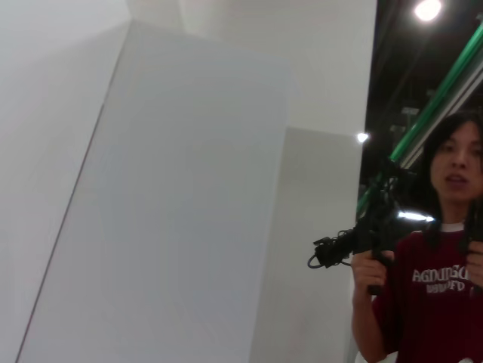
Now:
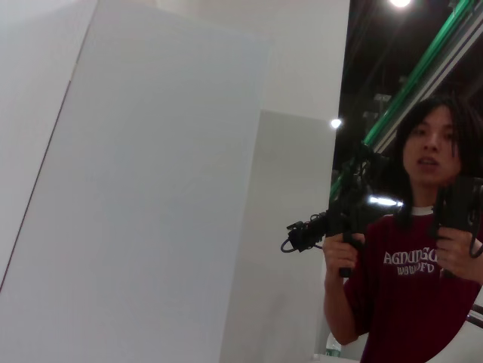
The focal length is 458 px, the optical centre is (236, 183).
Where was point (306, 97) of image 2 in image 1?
[331, 112]
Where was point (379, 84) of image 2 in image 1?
[407, 97]
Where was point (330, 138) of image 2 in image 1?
[356, 152]
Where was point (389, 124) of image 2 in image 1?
[417, 138]
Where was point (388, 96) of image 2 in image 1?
[415, 109]
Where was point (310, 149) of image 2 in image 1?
[336, 164]
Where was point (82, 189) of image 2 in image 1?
[114, 207]
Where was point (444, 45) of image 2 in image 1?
[473, 58]
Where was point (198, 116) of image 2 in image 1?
[224, 135]
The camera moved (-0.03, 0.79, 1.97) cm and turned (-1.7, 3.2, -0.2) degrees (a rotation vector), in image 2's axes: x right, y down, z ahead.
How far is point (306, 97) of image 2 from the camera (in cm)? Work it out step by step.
Match in image 1: (331, 112)
Lens distortion: small
Without the rotation = (331, 112) rotated by (1.7, -3.2, 0.2) degrees = (305, 99)
Parallax in y = 99 - 97 = 2 px, too small to triangulate
Depth ~ 230.3 cm
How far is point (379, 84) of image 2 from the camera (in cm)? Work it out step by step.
Match in image 1: (407, 97)
Lens distortion: small
Without the rotation = (407, 97) rotated by (1.7, -3.2, 0.2) degrees = (380, 85)
Parallax in x = 380 - 379 = 1 px, too small to triangulate
Depth ~ 488.3 cm
